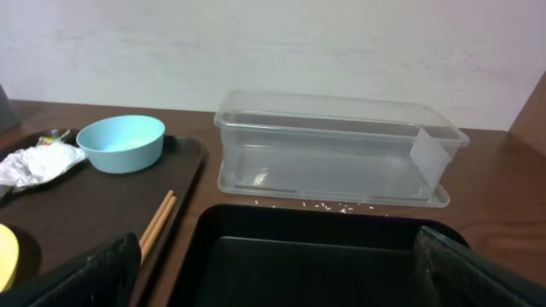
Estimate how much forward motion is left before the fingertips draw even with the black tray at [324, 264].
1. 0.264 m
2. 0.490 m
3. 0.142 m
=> 3.
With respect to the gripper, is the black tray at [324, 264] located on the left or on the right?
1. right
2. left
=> 1.
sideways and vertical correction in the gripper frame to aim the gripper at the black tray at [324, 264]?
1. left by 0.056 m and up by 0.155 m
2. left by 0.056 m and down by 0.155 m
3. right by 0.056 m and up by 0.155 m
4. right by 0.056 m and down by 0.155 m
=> 4.
